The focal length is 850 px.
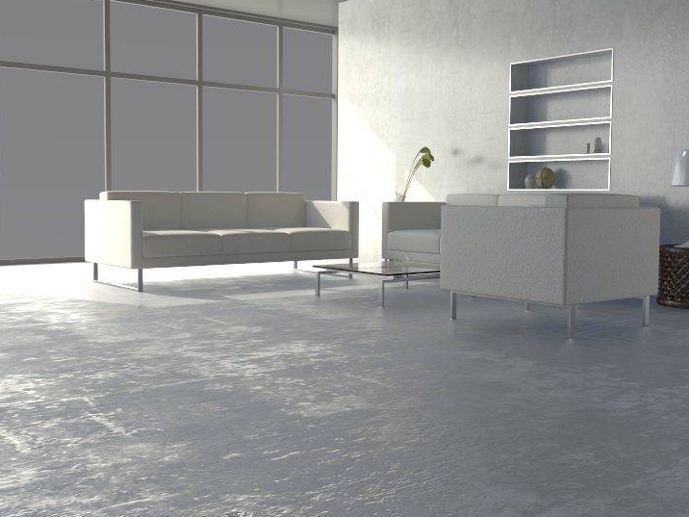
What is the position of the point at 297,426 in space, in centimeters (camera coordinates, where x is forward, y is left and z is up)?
(237, 13, -47)

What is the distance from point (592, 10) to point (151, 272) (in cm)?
391

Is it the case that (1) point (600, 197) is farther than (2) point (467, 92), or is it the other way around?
(2) point (467, 92)

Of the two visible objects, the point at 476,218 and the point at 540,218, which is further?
the point at 476,218

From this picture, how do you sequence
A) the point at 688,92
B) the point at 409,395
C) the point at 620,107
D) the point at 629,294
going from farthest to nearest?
the point at 620,107 > the point at 688,92 > the point at 629,294 > the point at 409,395

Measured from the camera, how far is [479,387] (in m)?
2.87

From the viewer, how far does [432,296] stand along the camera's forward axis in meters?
5.47

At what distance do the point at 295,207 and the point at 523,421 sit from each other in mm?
4713

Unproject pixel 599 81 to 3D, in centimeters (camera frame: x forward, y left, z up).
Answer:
(621, -187, 130)

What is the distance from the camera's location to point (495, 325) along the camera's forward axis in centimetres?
423

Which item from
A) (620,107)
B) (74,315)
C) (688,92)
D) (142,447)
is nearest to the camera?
(142,447)

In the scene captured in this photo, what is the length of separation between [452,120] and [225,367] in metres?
4.43

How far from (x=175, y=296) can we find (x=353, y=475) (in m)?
3.58

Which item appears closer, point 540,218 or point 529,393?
point 529,393

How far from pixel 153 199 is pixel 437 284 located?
84.6 inches

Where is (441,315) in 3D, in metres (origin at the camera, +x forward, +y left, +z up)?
(4.59, -0.52, -0.31)

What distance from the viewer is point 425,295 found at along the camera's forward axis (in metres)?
5.51

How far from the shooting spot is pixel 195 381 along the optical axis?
2937 mm

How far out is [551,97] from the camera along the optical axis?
6.55 m

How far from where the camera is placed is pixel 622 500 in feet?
5.95

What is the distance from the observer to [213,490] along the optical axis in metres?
1.86

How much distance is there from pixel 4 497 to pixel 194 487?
395 mm

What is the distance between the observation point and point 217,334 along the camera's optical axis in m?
3.92
